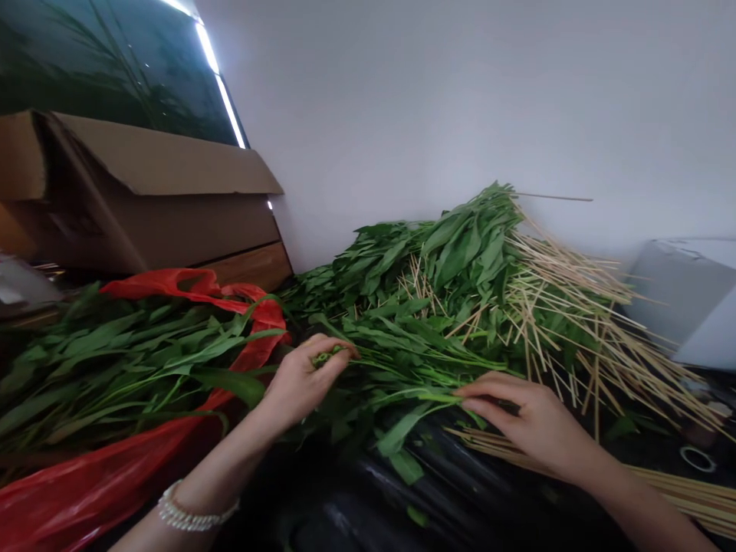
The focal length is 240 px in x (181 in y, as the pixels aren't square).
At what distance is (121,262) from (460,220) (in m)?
0.593

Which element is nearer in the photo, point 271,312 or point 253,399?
point 253,399

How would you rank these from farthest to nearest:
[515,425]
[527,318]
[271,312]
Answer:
[527,318]
[271,312]
[515,425]

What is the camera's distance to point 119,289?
14.94 inches

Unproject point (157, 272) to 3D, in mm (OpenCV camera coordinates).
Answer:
(-295, -5, 359)

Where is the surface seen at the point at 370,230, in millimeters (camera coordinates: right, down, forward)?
(10, -155, 626)

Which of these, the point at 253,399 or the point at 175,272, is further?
the point at 175,272

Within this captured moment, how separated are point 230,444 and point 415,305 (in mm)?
388

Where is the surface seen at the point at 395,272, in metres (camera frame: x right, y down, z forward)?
(0.070, -0.011, 0.594)

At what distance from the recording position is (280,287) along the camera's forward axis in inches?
31.37

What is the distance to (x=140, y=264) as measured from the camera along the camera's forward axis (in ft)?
1.520

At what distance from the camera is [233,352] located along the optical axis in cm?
31.8

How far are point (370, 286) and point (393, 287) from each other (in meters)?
0.060

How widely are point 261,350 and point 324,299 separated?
345 mm

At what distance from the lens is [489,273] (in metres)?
0.395

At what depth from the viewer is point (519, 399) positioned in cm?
21.0

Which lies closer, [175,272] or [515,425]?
[515,425]

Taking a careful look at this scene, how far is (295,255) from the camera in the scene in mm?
838

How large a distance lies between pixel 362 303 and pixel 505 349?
33.4 centimetres

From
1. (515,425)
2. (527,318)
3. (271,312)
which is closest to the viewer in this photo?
(515,425)

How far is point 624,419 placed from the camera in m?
0.266

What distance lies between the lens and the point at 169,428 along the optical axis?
0.227 meters

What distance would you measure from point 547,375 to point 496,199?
0.417m
